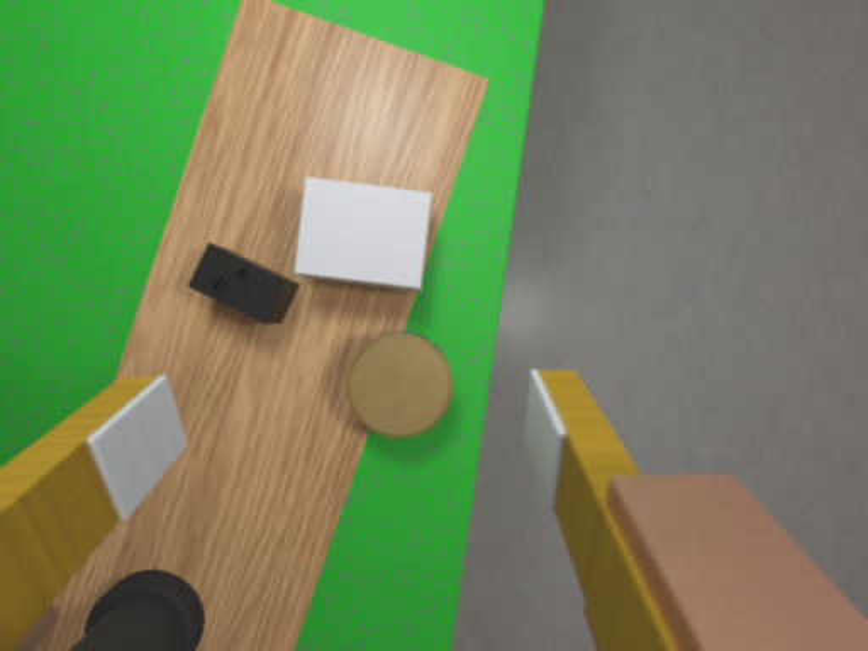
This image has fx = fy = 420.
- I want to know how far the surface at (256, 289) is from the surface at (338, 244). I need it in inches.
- Around 2.8 inches
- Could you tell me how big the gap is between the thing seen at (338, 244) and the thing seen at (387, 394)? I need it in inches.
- Around 1.4 inches
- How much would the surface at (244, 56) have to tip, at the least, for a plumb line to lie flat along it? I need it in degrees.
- Around 90°
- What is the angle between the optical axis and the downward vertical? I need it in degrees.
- Around 1°
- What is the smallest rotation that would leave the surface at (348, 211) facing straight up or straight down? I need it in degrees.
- Around 0°
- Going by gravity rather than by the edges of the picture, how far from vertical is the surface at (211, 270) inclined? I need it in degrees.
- Around 89°
